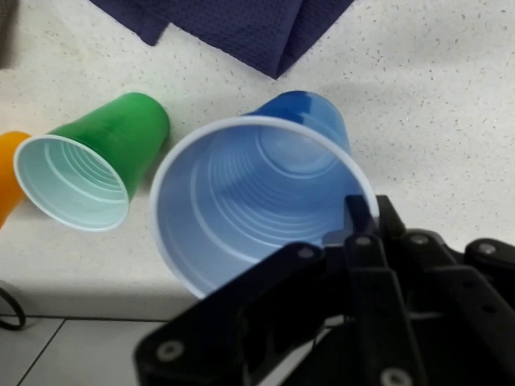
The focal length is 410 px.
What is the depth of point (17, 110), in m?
0.444
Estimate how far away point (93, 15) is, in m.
0.367
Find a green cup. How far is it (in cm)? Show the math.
Position in the image: (83, 162)
Opposite edges: (32, 201), (162, 141)
Apparent size = √((162 - 32)² + (201 - 141)²) = 143 px
True size ≈ 12.0 cm
Distance = focal length · true size / apparent size = 410 · 12.0 / 143 = 34.4 cm
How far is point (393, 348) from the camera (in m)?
0.078
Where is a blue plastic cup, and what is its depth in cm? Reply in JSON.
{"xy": [258, 175], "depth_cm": 25.0}
